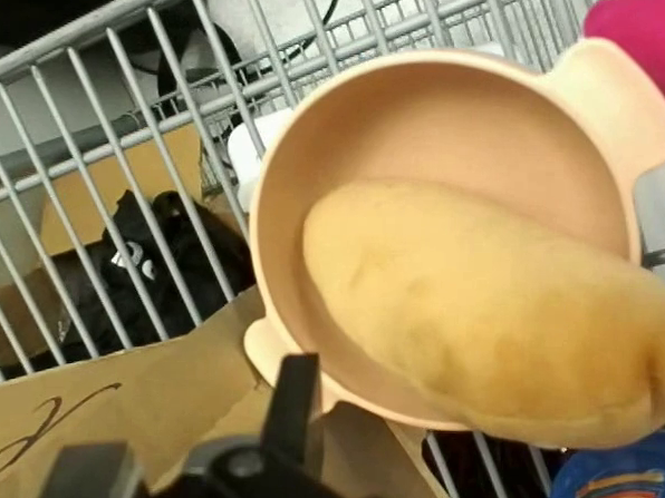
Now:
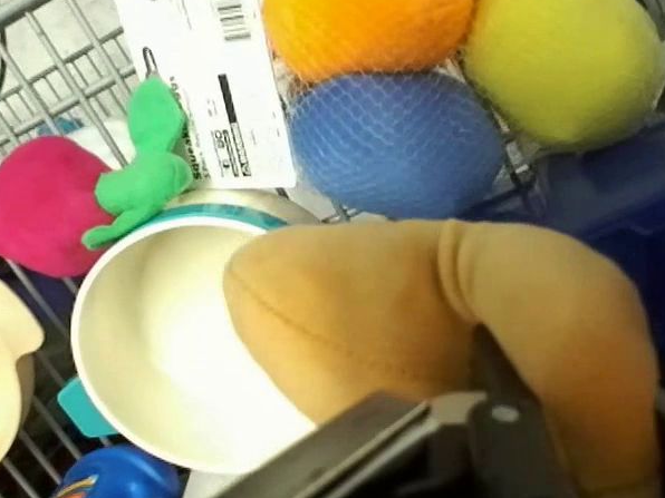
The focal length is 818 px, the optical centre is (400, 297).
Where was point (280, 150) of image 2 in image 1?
out of view
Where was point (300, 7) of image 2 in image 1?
out of view
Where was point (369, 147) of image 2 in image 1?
out of view
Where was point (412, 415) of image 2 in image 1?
moved
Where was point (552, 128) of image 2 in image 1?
out of view
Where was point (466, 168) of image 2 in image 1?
out of view
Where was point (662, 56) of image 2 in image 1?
out of view
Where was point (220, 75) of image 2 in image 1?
out of view
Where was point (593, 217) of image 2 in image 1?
out of view
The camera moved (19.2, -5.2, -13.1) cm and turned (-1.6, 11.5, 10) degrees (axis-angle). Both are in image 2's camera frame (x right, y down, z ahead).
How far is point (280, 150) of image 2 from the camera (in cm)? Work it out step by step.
In image 1: out of view, so can't triangulate
Depth by eye ≈ 34.1 cm
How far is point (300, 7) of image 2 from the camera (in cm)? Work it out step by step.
In image 1: out of view, so can't triangulate
Depth by eye ≈ 30.2 cm
